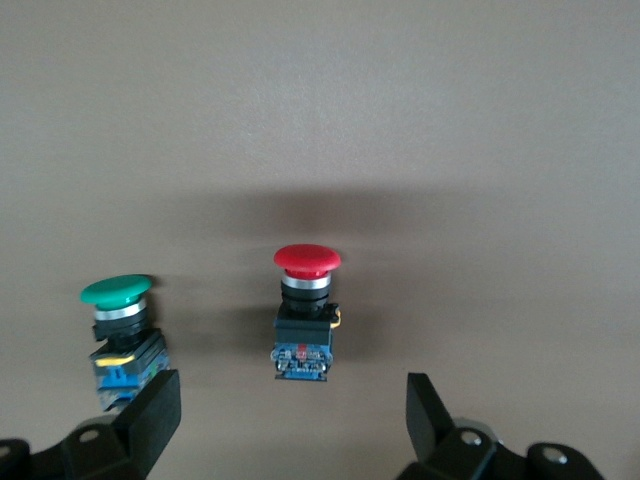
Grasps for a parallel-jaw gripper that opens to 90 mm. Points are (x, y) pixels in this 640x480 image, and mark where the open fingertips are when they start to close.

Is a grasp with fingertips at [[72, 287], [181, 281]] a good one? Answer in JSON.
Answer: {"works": true}

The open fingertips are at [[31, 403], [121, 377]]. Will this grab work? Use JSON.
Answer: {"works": false, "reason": "finger_hits_object"}

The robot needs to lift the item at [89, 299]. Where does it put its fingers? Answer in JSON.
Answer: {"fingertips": [[99, 270], [139, 396]]}

